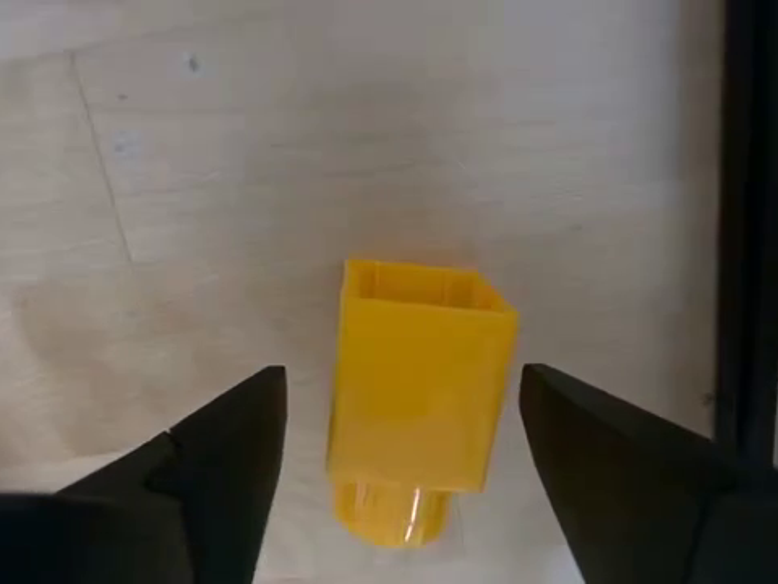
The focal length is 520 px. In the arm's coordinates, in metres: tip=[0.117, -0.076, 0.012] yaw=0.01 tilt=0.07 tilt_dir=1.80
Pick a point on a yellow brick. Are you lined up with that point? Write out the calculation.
Yellow brick: pixel (422, 398)
Going straight down, the gripper lands at: (401, 384)
Offset right in the picture ≈ 0.002 m
Offset up in the picture ≈ 0.006 m, ignoring height (the point only appears below the landing spot because of the viewpoint)
Picture right, in the arm's axes = (cos(yaw), sin(yaw)) = (cos(0.01), sin(0.01)) = (1.000, 0.010)
Picture up, in the arm's axes = (-sin(yaw), cos(yaw)) = (-0.010, 1.000)
Move = offset right * picture right + offset up * picture up = 0.002 * (1.000, 0.010) + 0.006 * (-0.010, 1.000) = (0.002, 0.006) m
Goal = tip + move = (0.117, -0.076) + (0.002, 0.006) = (0.119, -0.070) m
Length of the move = sqrt(0.002^2 + 0.006^2) = 0.006 m
Lined up (within 0.02 m)? 0.006 < 0.02, so yes
